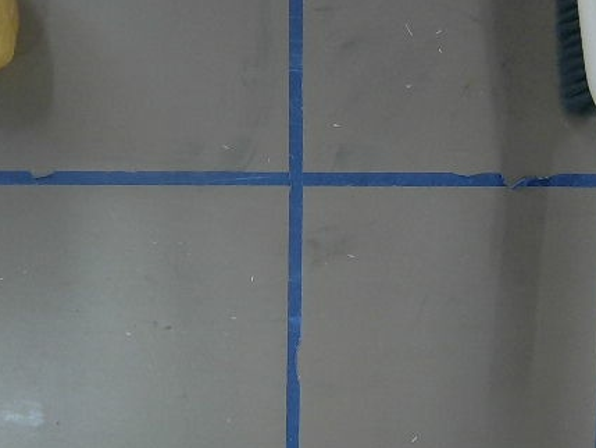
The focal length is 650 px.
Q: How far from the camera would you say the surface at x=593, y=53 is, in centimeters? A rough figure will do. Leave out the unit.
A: 43
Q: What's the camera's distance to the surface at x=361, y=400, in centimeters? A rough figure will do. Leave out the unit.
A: 48
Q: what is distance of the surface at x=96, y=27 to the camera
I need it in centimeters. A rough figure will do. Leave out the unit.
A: 46
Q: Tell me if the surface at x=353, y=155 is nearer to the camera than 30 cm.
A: no
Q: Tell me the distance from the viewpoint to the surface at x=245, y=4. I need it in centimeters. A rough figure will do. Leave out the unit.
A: 46
